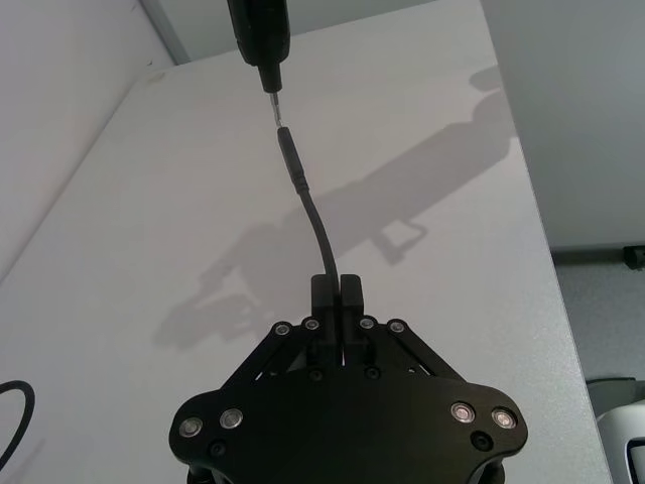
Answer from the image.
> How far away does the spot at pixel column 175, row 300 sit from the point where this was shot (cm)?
about 37.7 centimeters
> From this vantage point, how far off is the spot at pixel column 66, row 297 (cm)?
about 40.8 centimeters
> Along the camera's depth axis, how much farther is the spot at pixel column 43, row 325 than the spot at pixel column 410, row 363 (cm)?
about 24.7 centimeters
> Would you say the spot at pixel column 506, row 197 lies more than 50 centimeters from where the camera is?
no
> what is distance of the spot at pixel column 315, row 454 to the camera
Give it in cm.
about 9.6 centimeters
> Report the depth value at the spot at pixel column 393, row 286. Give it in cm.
about 31.9 centimeters
